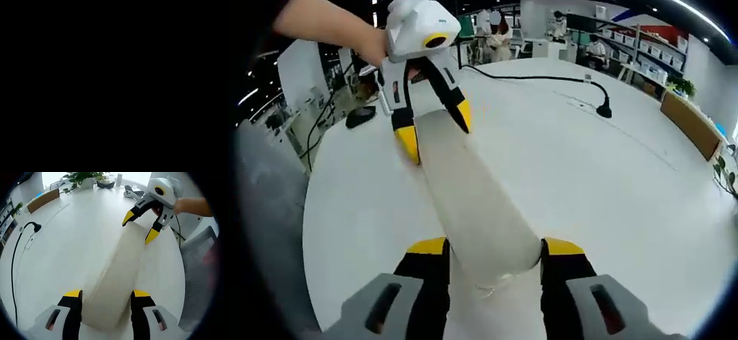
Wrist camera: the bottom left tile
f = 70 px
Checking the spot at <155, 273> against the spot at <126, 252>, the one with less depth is the spot at <126, 252>.
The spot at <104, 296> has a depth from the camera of 9.0 centimeters.
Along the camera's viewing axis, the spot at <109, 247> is 17.5 centimeters out.
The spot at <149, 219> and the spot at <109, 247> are 26.6 centimeters apart.
